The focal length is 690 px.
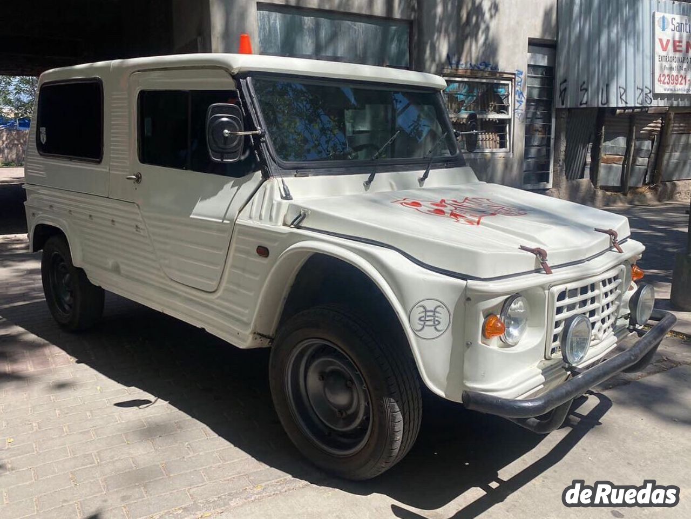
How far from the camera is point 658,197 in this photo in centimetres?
1454

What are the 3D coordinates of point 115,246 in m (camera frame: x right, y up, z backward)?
(-1.58, 0.09, -4.70)

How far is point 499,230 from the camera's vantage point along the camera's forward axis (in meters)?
3.25

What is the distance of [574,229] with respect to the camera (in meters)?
3.49

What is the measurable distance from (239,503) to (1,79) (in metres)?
47.2

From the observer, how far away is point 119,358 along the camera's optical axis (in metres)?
5.15

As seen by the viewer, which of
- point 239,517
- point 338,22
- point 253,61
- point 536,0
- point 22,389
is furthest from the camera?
point 536,0

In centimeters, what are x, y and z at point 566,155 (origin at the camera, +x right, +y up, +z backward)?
(418, 198, -1302)

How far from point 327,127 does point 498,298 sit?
162 cm

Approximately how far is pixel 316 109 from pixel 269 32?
5.39m

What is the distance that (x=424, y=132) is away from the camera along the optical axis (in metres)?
4.41

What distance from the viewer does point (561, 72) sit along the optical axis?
40.5 feet

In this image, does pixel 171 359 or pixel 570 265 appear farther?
pixel 171 359

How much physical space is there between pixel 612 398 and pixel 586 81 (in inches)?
376

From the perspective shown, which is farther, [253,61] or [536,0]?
[536,0]

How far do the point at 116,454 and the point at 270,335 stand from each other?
104cm

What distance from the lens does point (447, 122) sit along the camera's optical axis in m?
4.58

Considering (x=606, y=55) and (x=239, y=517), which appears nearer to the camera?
(x=239, y=517)

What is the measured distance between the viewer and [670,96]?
45.4 feet

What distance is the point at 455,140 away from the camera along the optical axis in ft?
15.0

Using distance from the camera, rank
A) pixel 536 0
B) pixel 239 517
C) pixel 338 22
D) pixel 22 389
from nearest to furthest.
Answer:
1. pixel 239 517
2. pixel 22 389
3. pixel 338 22
4. pixel 536 0

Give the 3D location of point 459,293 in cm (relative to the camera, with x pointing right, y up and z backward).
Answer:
(46, -14, -281)

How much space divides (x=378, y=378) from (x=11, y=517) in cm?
177
